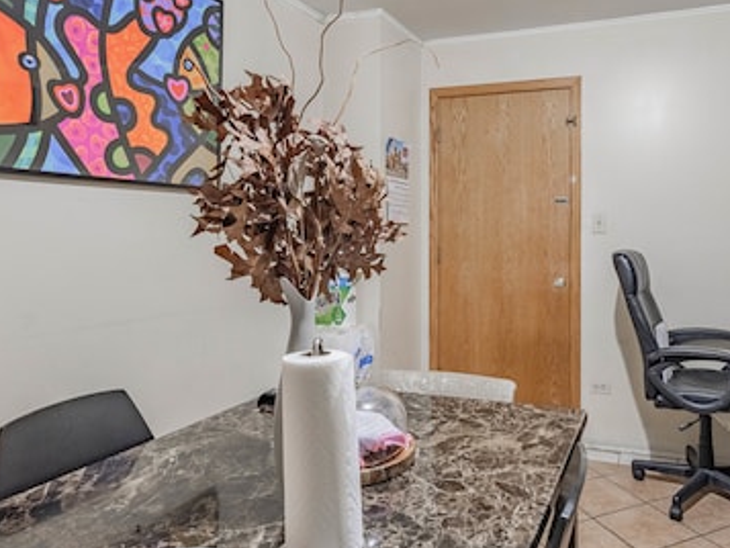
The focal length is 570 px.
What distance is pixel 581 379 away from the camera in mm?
2997

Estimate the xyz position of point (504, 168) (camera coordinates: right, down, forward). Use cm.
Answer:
(81, -61, 317)

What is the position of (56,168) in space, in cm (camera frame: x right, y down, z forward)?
(-89, -32, 190)

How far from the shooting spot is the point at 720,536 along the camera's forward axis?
2.09m

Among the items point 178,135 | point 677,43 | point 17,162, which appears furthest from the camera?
point 677,43

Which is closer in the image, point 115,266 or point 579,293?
point 115,266

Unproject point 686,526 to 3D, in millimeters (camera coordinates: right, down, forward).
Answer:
(1346, 1061, 2195)

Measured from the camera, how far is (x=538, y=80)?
304 cm

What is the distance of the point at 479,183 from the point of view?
3.25 meters

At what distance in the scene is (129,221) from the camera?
2.14m

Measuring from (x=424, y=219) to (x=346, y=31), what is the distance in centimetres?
111

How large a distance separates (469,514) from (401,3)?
258 centimetres

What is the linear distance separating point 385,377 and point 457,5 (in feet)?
6.47

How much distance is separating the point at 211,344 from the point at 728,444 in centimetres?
252

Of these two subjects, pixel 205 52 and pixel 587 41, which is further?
pixel 587 41

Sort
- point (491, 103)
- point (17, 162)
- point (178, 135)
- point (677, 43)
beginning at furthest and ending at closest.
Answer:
1. point (491, 103)
2. point (677, 43)
3. point (178, 135)
4. point (17, 162)

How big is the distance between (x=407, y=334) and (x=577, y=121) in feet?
5.03

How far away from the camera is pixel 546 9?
277 cm

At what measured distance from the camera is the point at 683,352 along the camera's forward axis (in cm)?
220

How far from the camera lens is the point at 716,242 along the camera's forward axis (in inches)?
103

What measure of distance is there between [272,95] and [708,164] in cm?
260

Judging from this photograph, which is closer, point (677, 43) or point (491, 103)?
point (677, 43)

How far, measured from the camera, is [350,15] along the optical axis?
3021 mm
